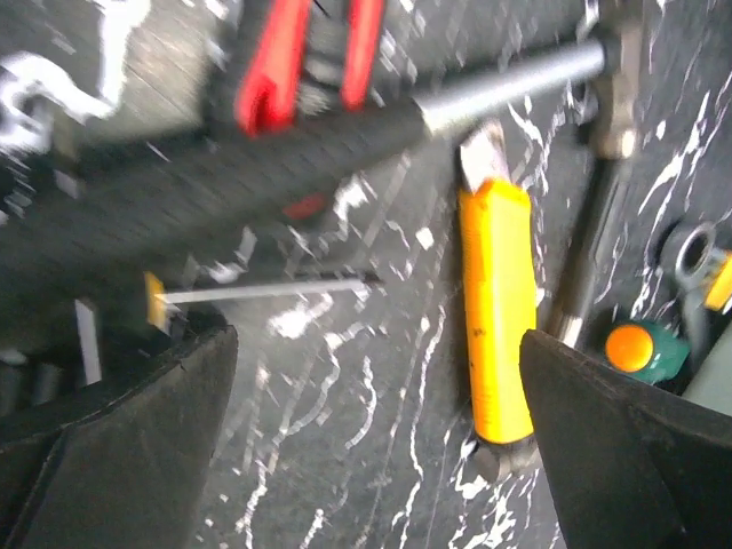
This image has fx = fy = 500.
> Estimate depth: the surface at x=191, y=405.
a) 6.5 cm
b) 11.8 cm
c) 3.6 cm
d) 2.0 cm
b) 11.8 cm
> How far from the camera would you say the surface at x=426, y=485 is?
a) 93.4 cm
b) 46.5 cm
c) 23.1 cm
c) 23.1 cm
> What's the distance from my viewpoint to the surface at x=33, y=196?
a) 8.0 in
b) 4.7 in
b) 4.7 in
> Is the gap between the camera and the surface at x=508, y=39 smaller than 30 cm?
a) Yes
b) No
a) Yes
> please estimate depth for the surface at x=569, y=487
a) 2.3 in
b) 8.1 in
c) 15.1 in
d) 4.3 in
d) 4.3 in
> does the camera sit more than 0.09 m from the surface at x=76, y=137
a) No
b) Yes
b) Yes
